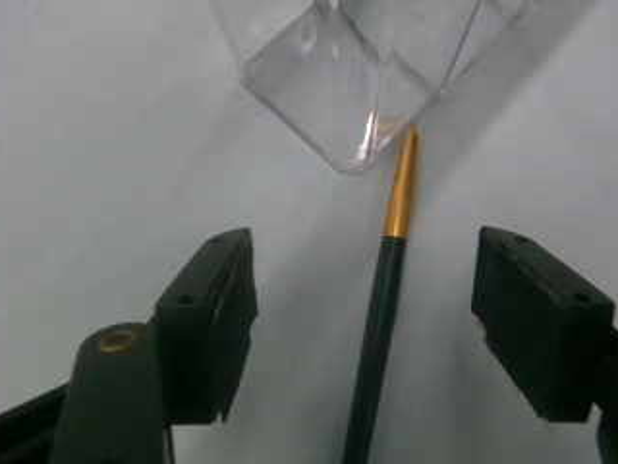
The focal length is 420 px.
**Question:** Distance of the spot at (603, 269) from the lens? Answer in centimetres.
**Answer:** It's 12.3 centimetres away.

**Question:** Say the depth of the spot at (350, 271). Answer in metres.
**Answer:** It's roughly 0.128 metres from the lens.

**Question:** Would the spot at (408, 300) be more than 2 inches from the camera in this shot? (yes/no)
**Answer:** yes

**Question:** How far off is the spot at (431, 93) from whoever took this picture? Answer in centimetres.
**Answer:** Depth: 14.0 centimetres.

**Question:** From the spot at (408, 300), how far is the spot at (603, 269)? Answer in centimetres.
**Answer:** I get 6.0 centimetres.

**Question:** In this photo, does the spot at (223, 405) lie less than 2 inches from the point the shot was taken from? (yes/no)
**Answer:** no

